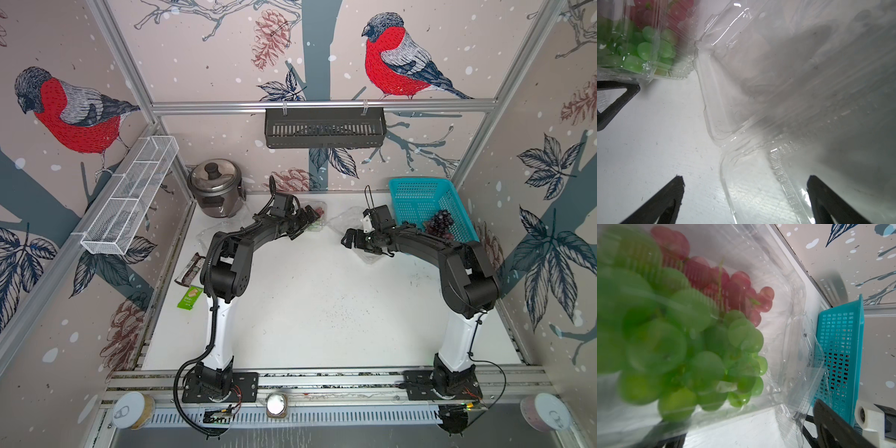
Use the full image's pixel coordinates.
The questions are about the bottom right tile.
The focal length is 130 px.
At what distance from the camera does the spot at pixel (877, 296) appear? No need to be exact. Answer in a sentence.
The z-distance from the camera to the spot at pixel (877, 296) is 45 cm.
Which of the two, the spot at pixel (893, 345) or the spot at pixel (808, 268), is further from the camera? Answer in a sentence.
Of the spot at pixel (893, 345) and the spot at pixel (808, 268), the one sitting further away is the spot at pixel (893, 345).
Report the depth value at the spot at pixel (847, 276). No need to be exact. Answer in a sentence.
The camera depth at the spot at pixel (847, 276) is 37 cm.
